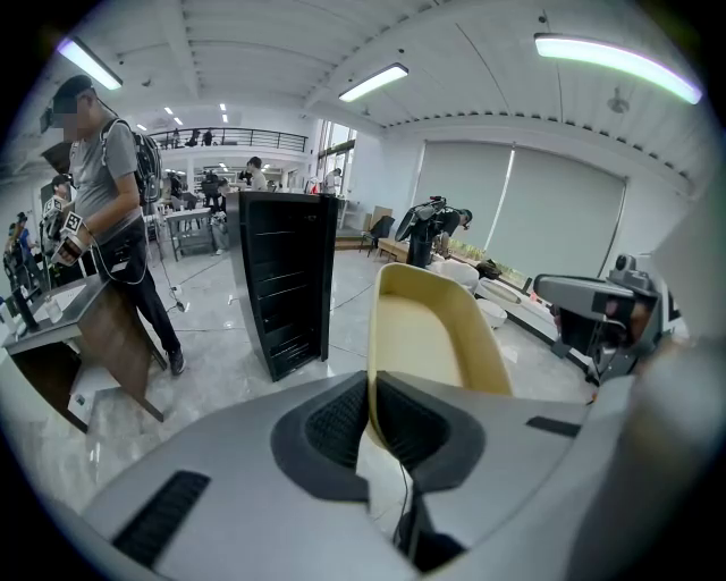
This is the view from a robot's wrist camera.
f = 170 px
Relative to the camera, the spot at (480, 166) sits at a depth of 7 ft.
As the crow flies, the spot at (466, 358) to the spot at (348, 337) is 4 ft.
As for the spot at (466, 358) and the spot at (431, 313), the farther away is the spot at (431, 313).
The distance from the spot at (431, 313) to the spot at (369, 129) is 16 ft.
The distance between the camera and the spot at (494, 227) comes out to 8 ft.
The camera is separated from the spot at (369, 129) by 10 ft.
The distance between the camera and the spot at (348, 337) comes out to 5 ft.
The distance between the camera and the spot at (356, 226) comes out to 14 ft.
